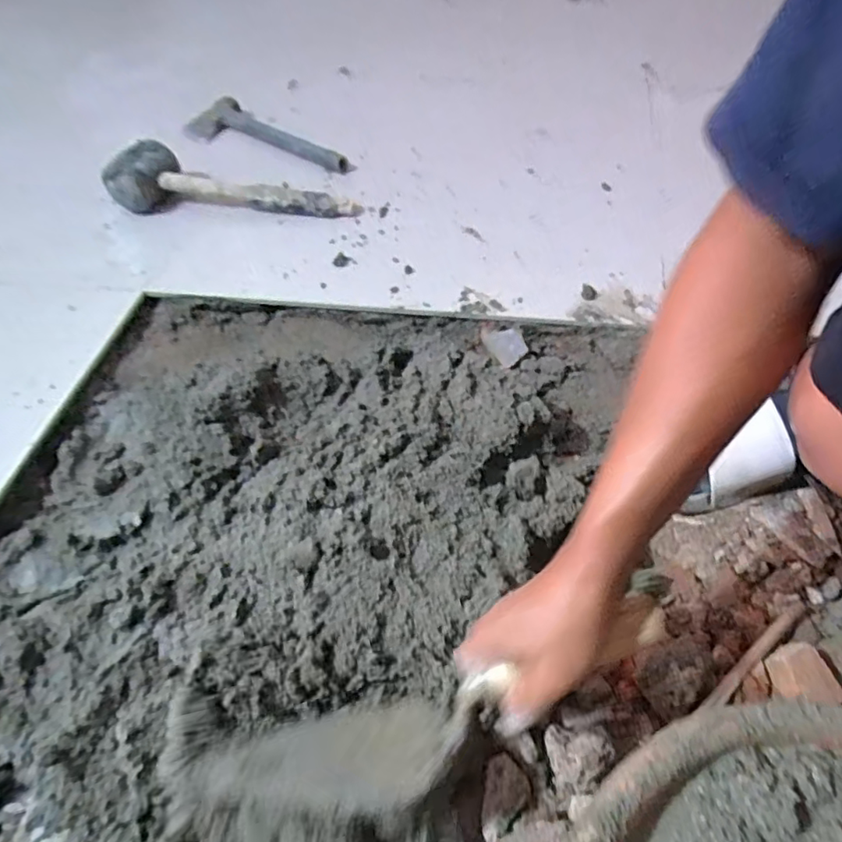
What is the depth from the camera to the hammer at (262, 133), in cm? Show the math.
Edge pixels: (184, 127), (354, 169)
Real span across the view ≈ 25.6 cm
Span in the image = √((354 - 184)² + (169 - 127)²) = 175 px
Focal length ≈ 560 px
Depth = focal length · real span / span in the image = 560 · 25.6 / 175 = 81.9 cm
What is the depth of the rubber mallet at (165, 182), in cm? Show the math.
Edge pixels: (113, 200), (361, 205)
Real span across the view ≈ 32.2 cm
Span in the image = √((361 - 113)² + (205 - 200)²) = 248 px
Depth = focal length · real span / span in the image = 560 · 32.2 / 248 = 72.7 cm
